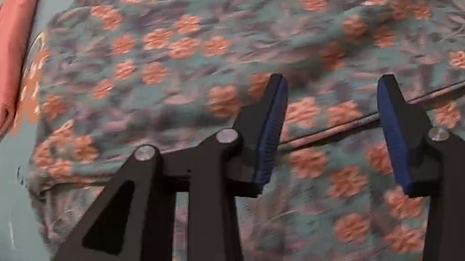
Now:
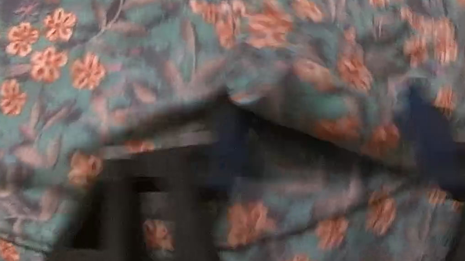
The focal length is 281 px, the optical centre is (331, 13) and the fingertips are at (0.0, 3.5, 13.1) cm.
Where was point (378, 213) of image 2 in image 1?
[445, 112]
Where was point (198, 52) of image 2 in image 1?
[293, 16]
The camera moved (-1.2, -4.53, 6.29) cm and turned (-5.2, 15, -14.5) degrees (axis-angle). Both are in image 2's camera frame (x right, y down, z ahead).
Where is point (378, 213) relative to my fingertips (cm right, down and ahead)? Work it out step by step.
Same point in image 1: (445, 112)
Lens distortion: too large to triangulate
Estimated depth ≈ 11.5 cm
Right of the camera ≈ 2.4 cm
Down from the camera ≈ 10.3 cm
Offset = (right, down, depth) - fingertips = (2.4, 10.3, 11.5) - (0.0, 3.5, 13.1) = (2.4, 6.8, -1.6) cm
Would closing now pinch that exact spot? no
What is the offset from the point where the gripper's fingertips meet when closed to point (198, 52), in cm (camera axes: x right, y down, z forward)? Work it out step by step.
Same point in image 1: (293, 16)
Lens distortion: large, but it mostly cancels out here
Without the rotation = (293, 16) rotated by (5.2, -15, 14.5) degrees = (218, -30)
Parallax in y = -30 - 52 = -82 px
Pixels from centre = -30 - 13 = -43 px
Depth = (focal length · move down - pixels from centre · move ahead) / parallax = (281 · (-4.53) - (-43) · 6.29) / (-82) = (-1272.93 - (-270.47)) / (-82) = -1002.46 / (-82) = 12.2 cm
Right of the camera ≈ -6.3 cm
Down from the camera ≈ 1.8 cm
Offset = (right, down, depth) - fingertips = (-6.3, 1.8, 12.2) - (0.0, 3.5, 13.1) = (-6.3, -1.7, -0.9) cm
Would closing now pinch that exact spot? no
